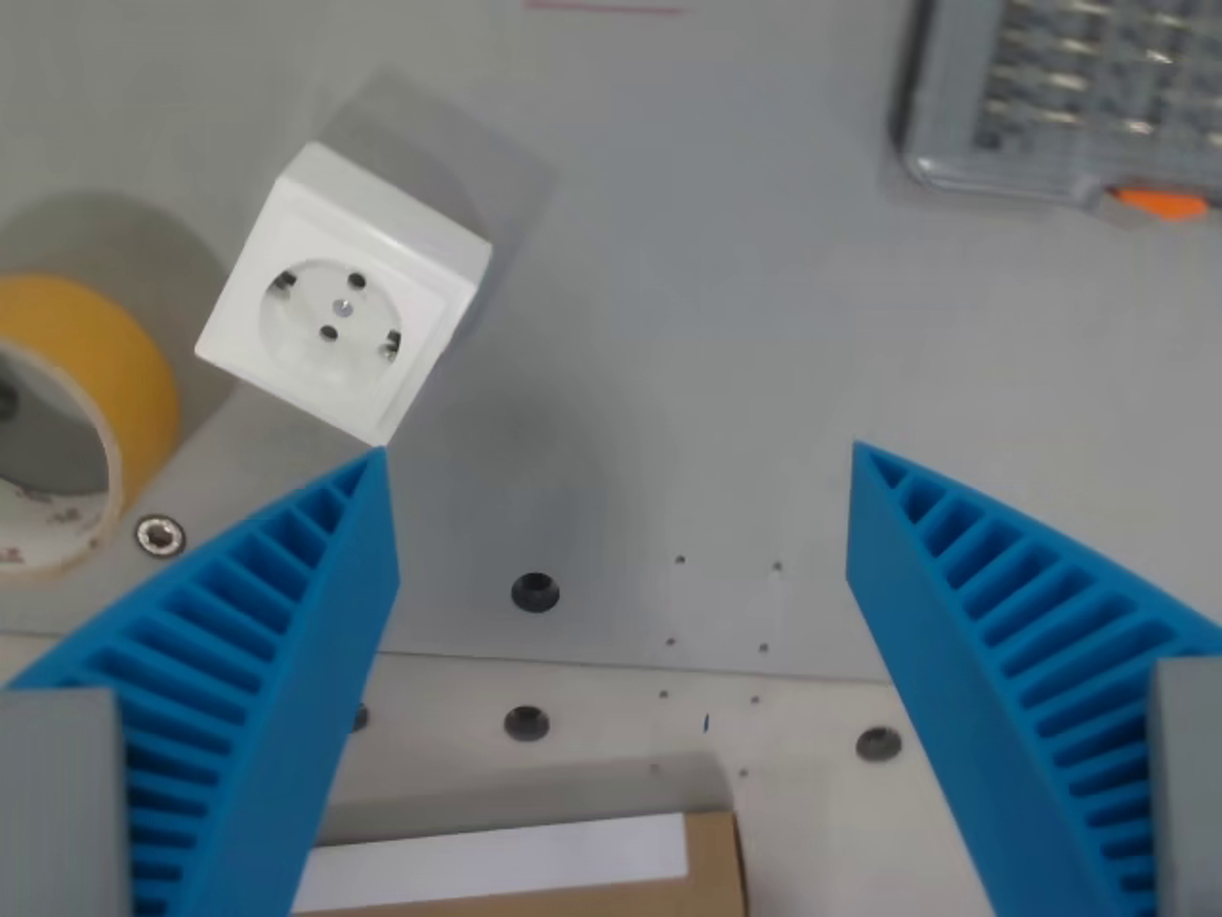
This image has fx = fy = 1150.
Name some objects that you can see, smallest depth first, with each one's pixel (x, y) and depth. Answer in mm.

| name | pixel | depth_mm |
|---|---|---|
| clear plastic case | [1074, 102] | 340 |
| white power socket | [344, 293] | 343 |
| yellow tape roll | [81, 342] | 347 |
| cardboard box | [663, 866] | 445 |

